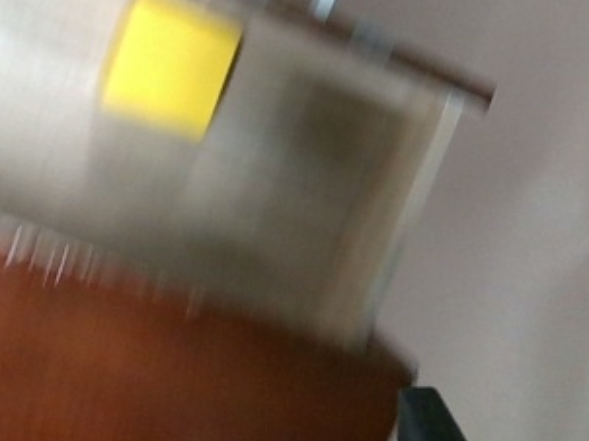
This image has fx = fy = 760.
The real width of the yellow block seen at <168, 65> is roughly 5.4 cm.
